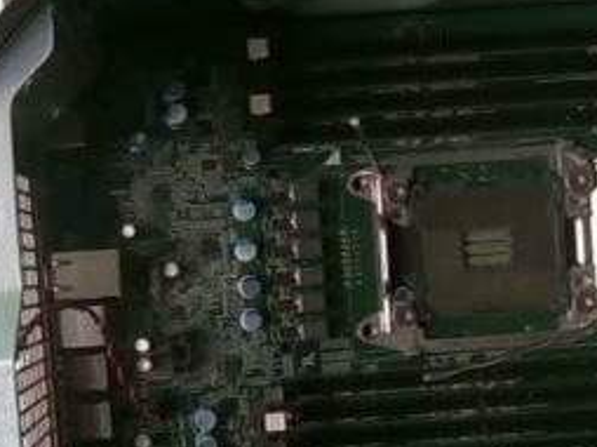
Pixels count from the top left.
Prompt: Poking the CPU socket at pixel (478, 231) so it moves toward the image's vertical centre line: left or right side?
Response: right

Prompt: If this photo were flipped vertically, which side would the CPU socket be on, left or right?
Response: right

